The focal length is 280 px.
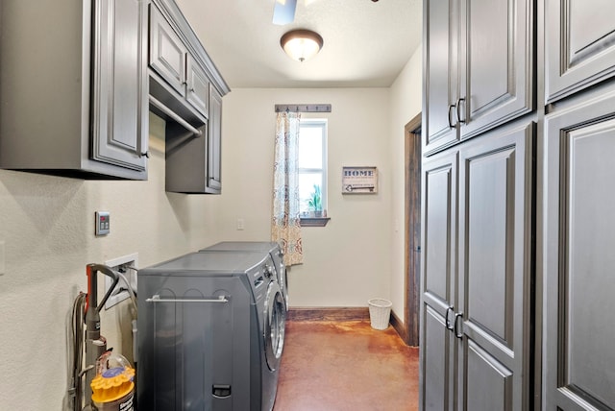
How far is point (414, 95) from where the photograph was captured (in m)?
2.62

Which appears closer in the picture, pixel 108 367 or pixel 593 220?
pixel 593 220

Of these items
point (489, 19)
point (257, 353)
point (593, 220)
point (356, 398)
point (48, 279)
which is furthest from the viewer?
point (356, 398)

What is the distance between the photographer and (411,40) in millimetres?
2416

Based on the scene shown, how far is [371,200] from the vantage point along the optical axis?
338 cm

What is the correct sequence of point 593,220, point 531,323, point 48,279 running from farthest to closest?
1. point 48,279
2. point 531,323
3. point 593,220

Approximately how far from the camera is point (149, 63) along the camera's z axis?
1.34 m

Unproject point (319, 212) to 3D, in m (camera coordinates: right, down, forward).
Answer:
(0.14, 0.09, 3.40)

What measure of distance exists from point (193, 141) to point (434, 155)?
172 centimetres

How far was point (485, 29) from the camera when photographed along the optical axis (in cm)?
96

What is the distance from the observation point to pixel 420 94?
8.07 ft

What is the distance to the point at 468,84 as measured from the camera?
3.46 ft

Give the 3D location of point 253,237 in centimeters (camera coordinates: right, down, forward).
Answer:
(-65, 39, 340)

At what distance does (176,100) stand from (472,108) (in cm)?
158

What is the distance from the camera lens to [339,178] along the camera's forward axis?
3402 mm

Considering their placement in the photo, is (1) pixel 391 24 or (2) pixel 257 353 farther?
(1) pixel 391 24

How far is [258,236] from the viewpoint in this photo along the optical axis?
11.2 feet

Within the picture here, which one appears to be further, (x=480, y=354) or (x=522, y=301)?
(x=480, y=354)

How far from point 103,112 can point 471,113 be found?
1.33m

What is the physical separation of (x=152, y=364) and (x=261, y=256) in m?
0.86

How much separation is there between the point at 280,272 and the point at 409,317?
135 centimetres

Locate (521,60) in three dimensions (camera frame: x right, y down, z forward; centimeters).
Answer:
(60, -41, 80)

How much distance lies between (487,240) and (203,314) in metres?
1.38
